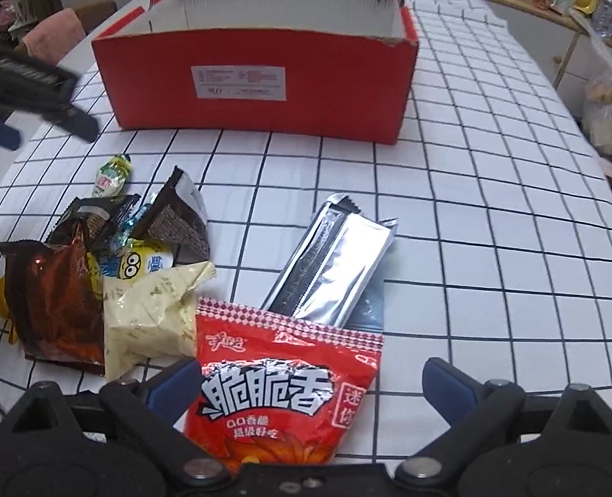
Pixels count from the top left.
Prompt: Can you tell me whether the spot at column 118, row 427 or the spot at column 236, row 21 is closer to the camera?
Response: spot at column 118, row 427

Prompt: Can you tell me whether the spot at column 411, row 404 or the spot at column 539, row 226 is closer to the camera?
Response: spot at column 411, row 404

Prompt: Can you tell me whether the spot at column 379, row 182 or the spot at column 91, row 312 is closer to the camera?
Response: spot at column 91, row 312

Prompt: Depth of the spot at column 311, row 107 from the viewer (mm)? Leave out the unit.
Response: 303

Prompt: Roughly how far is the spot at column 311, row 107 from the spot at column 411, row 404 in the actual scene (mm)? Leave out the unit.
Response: 243

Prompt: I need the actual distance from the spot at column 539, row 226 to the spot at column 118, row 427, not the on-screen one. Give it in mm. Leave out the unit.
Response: 325

